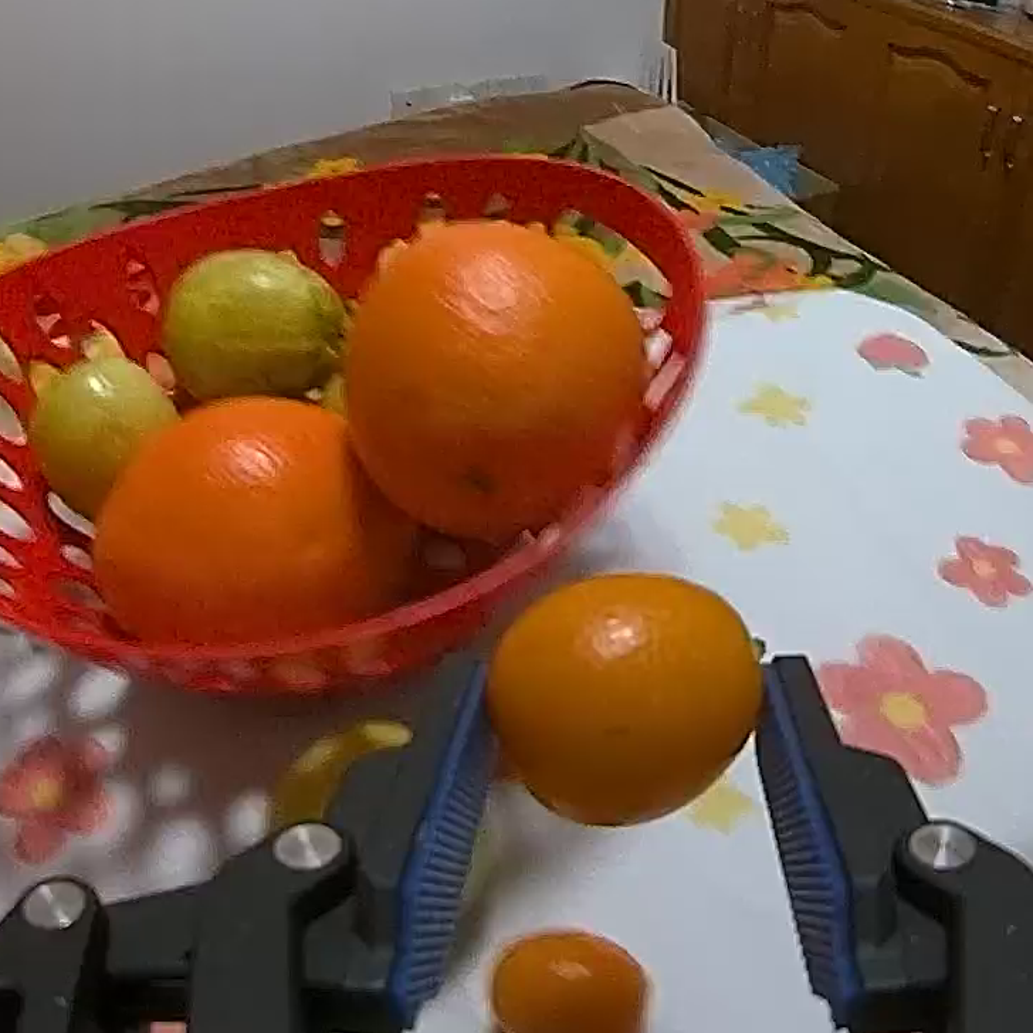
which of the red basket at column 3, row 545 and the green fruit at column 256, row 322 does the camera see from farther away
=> the green fruit
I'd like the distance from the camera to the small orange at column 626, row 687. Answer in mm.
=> 106 millimeters
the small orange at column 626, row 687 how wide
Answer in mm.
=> 36 millimeters
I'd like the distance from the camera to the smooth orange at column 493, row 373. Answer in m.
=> 0.19 meters
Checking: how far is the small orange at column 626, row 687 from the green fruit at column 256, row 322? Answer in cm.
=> 22 centimeters
